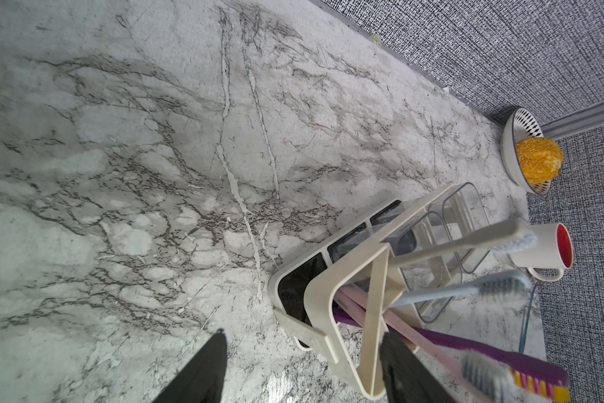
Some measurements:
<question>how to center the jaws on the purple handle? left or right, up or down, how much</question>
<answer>Right 13.9 centimeters and down 5.3 centimeters</answer>
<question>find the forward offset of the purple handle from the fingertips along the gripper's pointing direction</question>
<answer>2.3 centimeters</answer>
